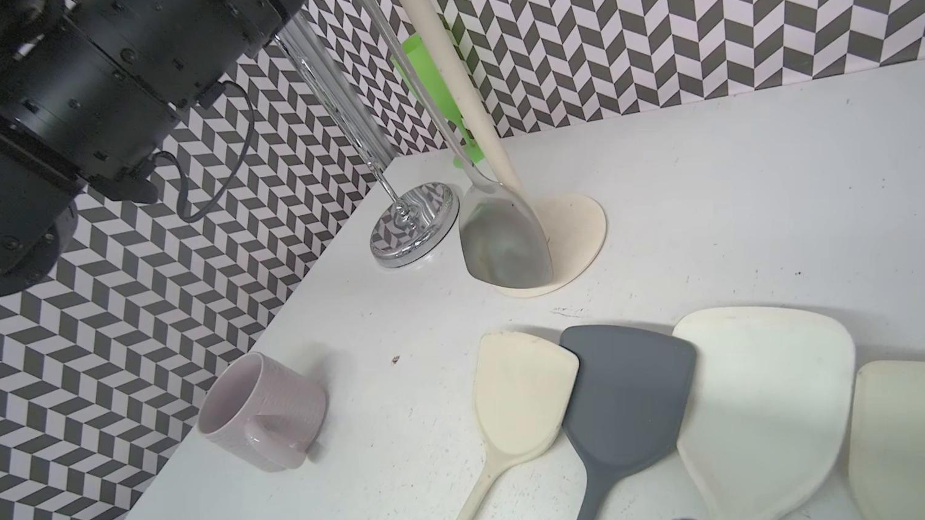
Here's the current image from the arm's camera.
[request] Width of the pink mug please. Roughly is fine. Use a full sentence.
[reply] The pink mug measures 0.13 m across.
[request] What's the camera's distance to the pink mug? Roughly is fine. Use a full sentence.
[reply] Seen from the camera, the pink mug lies at a depth of 0.40 m.
